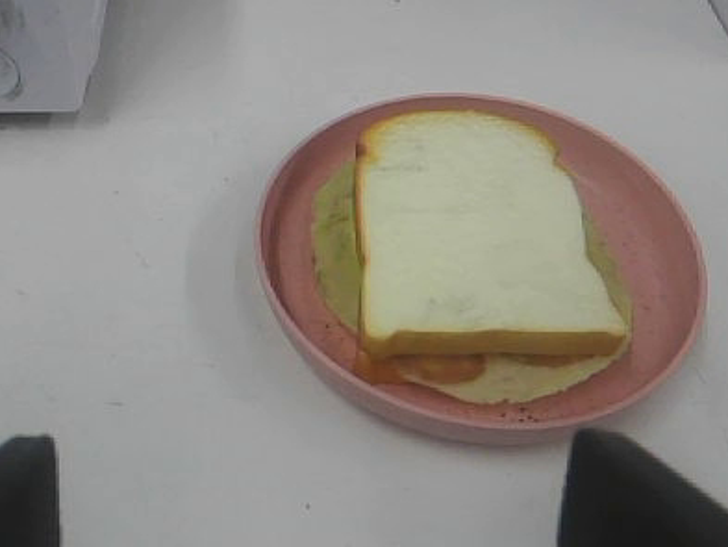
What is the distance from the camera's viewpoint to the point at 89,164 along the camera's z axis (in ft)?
1.637

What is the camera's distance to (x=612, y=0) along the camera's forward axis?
62.8cm

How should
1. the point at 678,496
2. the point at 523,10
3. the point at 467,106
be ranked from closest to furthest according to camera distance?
the point at 678,496 → the point at 467,106 → the point at 523,10

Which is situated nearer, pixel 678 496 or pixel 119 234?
pixel 678 496

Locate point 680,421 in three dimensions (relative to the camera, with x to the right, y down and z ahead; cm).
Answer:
(13.9, 6.5, 42.1)

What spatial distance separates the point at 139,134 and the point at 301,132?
0.300ft

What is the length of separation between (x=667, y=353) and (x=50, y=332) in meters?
0.280

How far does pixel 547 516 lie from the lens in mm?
386

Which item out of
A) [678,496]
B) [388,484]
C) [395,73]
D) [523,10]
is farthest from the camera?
[523,10]

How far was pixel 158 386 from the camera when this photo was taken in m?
0.412

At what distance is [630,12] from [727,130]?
0.119 m

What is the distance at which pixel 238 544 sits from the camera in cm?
36.8

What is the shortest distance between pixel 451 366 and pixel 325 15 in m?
0.295

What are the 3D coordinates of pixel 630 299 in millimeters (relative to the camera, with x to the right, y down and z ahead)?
(127, 12, 451)

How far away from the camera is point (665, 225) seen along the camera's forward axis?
0.462 metres

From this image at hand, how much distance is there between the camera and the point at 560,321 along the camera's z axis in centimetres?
38.9

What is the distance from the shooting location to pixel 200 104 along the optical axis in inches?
21.09

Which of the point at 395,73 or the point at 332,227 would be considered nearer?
the point at 332,227

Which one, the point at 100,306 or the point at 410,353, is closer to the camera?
the point at 410,353

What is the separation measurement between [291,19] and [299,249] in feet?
0.685

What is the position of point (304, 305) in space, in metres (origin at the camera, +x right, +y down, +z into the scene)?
(-0.028, 0.015, 0.434)

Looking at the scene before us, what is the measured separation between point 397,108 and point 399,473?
202mm

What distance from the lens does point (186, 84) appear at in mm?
547
